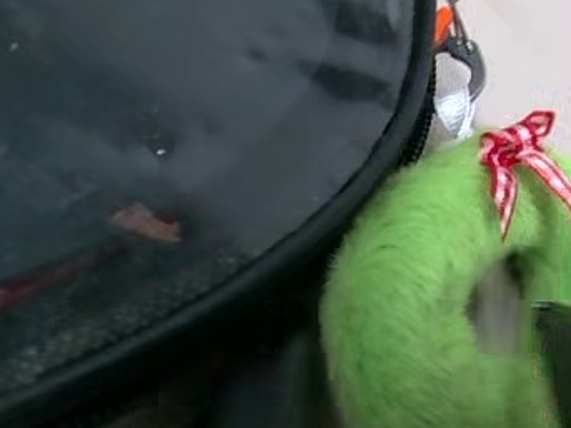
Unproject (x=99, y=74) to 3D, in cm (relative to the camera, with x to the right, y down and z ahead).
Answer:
(-2.7, -2.0, 10.2)

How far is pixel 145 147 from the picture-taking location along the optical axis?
97 millimetres

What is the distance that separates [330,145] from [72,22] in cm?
4.2

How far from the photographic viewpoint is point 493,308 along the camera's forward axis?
11.2 centimetres

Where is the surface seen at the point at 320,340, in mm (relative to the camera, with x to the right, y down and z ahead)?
(5, 17, 88)

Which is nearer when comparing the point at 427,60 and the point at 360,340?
the point at 360,340

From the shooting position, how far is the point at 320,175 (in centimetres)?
10.0

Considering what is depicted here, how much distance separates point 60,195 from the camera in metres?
0.091

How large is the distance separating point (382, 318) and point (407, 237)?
1.4 cm

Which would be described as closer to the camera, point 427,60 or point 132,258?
point 132,258

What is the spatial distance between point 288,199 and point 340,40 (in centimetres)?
3.6

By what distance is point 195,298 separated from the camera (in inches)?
3.24

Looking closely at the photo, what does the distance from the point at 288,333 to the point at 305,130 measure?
0.035 m

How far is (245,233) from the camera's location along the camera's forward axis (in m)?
0.091

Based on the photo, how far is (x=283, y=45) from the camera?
114mm

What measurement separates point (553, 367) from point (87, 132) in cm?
7.1

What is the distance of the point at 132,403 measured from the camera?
0.267 ft

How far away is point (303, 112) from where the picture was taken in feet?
0.352

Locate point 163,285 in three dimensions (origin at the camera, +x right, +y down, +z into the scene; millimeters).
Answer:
(-15, 9, 83)
